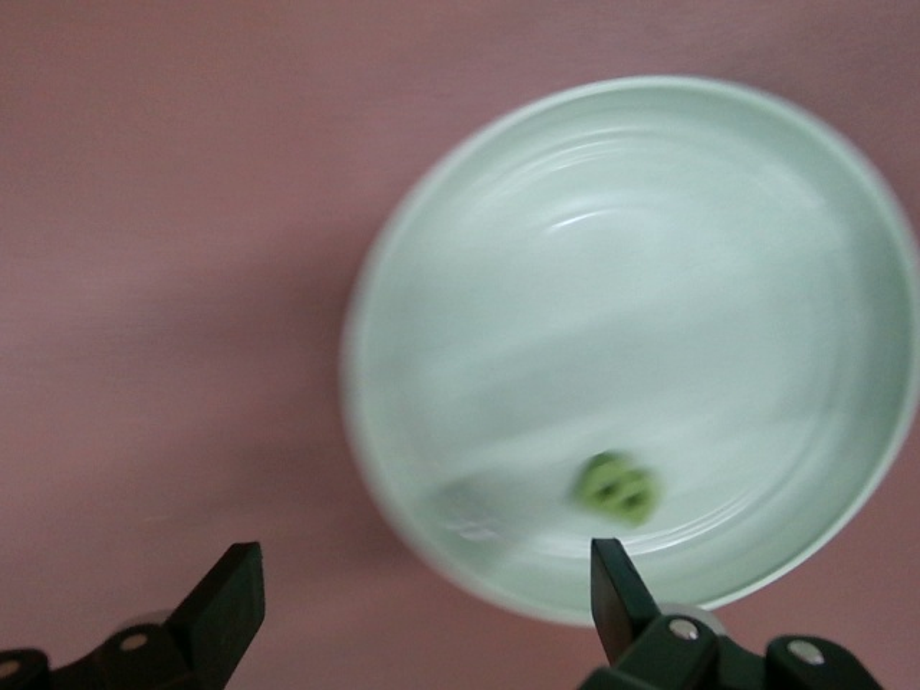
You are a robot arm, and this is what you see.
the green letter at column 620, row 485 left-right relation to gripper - Right
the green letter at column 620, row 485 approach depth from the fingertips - 6 centimeters
